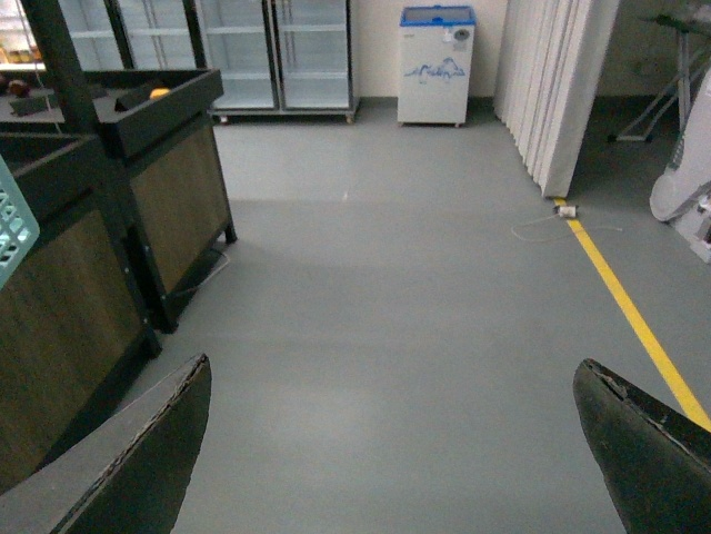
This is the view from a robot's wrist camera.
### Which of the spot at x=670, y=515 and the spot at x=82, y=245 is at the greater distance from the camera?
spot at x=82, y=245

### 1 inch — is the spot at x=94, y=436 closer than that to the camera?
No

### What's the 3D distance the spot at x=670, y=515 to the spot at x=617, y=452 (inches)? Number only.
0.5

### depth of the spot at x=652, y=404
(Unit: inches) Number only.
3.2

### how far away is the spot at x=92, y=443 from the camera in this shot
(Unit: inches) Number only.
2.8

